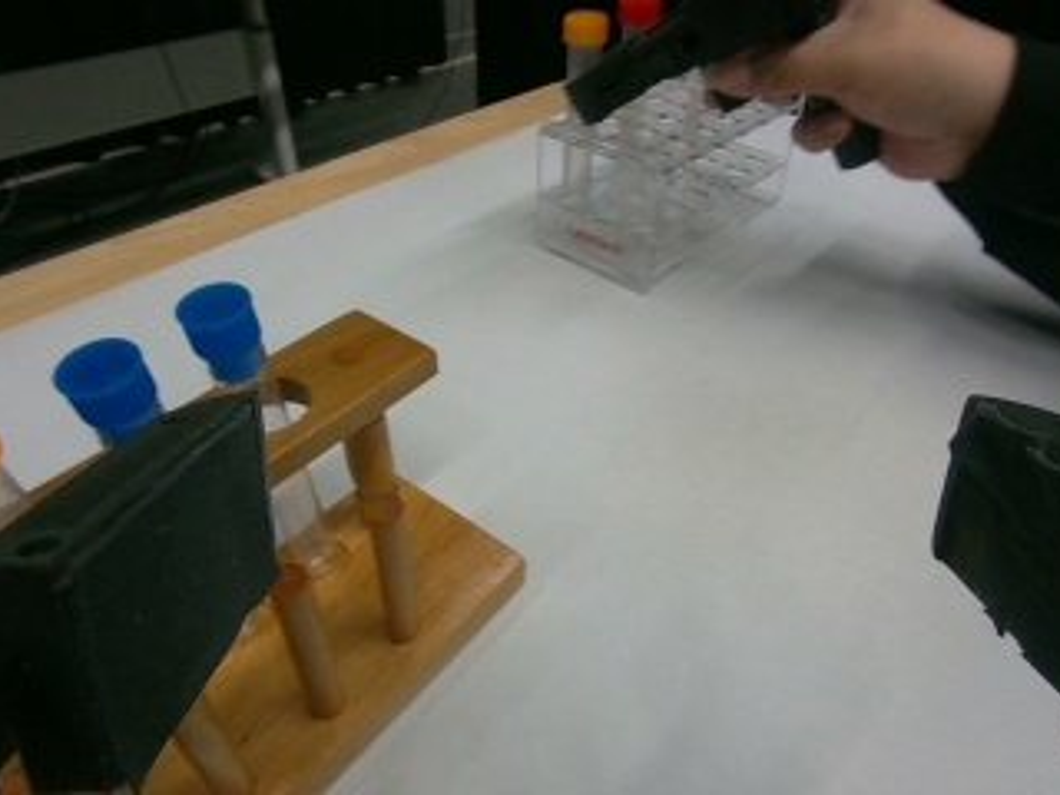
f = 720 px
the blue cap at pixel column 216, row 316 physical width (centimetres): 1.5
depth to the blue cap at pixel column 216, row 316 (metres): 0.156
